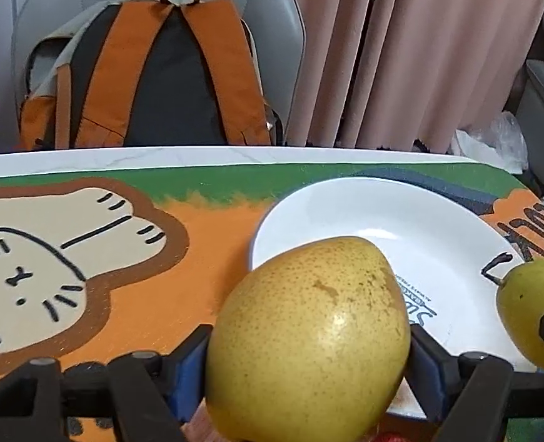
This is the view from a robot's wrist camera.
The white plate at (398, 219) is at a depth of 360 millimetres.
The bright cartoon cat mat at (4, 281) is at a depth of 283 millimetres.
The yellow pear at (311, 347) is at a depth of 111 millimetres.
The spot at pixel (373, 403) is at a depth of 113 millimetres.
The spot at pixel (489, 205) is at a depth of 442 millimetres.
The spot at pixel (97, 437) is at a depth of 217 millimetres.
